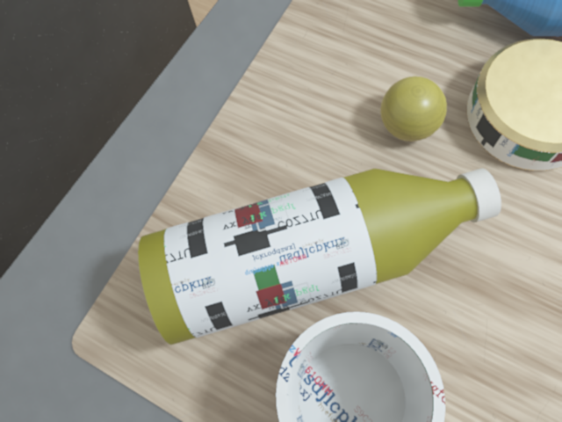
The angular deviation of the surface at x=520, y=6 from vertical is 7°.
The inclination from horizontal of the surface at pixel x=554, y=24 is 88°.
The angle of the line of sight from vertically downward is 21°.
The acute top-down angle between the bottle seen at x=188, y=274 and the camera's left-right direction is 16°.
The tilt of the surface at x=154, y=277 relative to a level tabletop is 5°.
